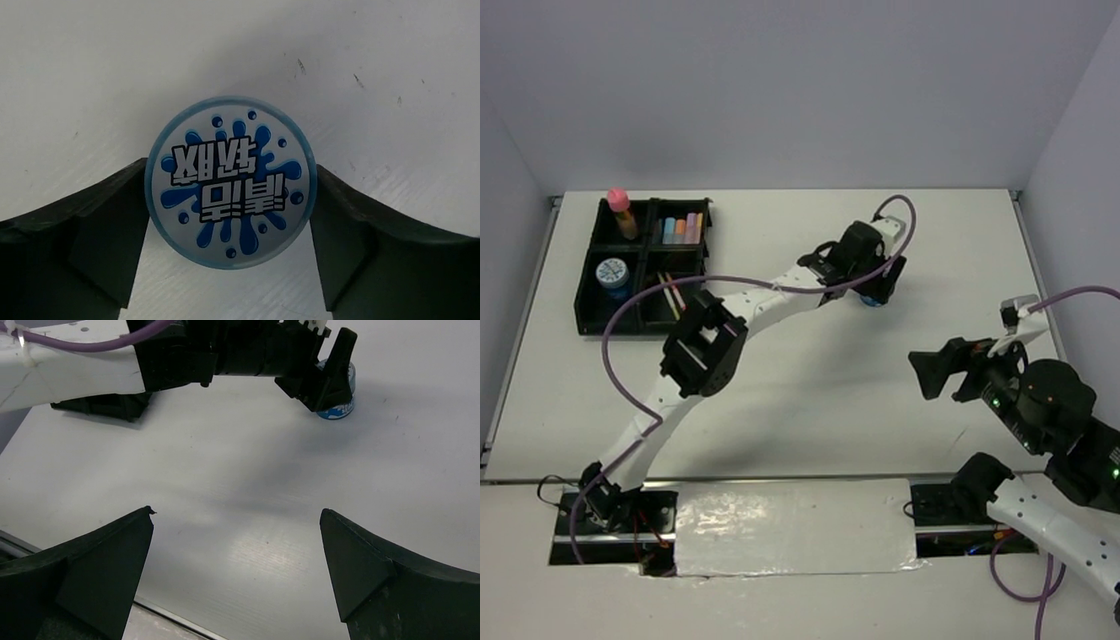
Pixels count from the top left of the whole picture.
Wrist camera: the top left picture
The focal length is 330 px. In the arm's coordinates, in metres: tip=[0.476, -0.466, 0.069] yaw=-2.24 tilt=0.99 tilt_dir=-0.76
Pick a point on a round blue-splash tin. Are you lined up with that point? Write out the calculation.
Round blue-splash tin: at (229, 180)
Going straight down, the gripper lands at: (228, 169)
Gap right in the image ≈ -0.002 m
Gap up in the image ≈ -0.004 m
Image right, in the arm's axes = (cos(yaw), sin(yaw)) = (cos(-2.24), sin(-2.24)) = (-0.620, -0.784)
Image up, in the arm's axes = (-sin(yaw), cos(yaw)) = (0.784, -0.620)
Move = gap right · image right + gap up · image up = -0.002 · (-0.620, -0.784) + (-0.004) · (0.784, -0.620) = (-0.002, 0.004) m
Target = tip + move = (0.476, -0.466) + (-0.002, 0.004) = (0.474, -0.462) m
Length of the move = √((-0.002)² + 0.004²) = 0.004 m
Lined up (within 0.02 m)? 0.004 < 0.02, so yes
